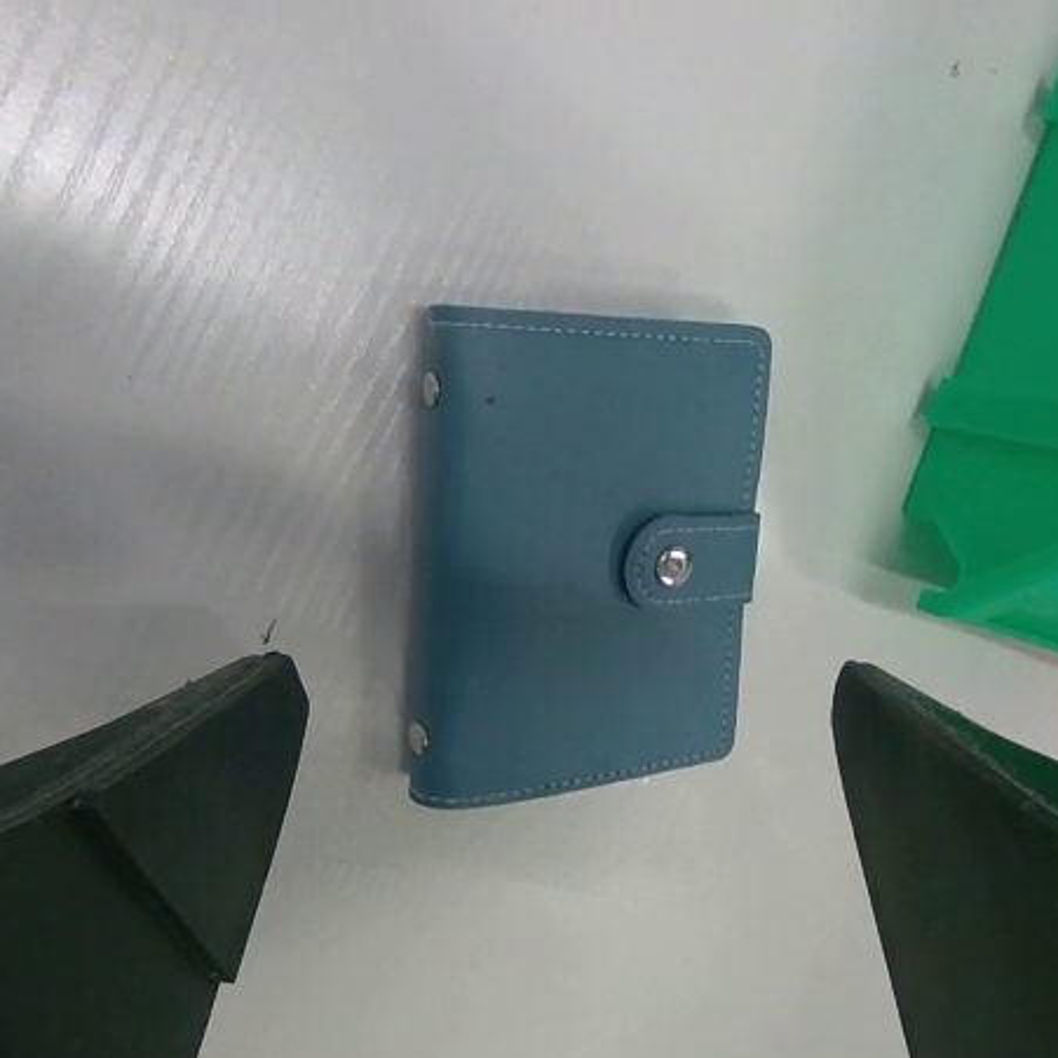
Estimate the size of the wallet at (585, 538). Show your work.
Actual span ≈ 10.3 cm
Opposite edges: (570, 790), (599, 317)
Span in pixels = sqrt((599 - 570)^2 + (790 - 317)^2) = 474 px
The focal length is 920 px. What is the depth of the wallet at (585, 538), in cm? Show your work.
Distance = focal length * actual span / span in pixels = 920 * 10.3 / 474 = 20.0 cm
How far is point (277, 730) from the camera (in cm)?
14.0
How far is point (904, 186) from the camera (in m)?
0.245
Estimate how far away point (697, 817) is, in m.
0.263
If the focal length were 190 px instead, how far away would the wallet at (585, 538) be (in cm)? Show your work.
Distance = focal length * actual span / span in pixels = 190 * 10.3 / 474 = 4.1 cm
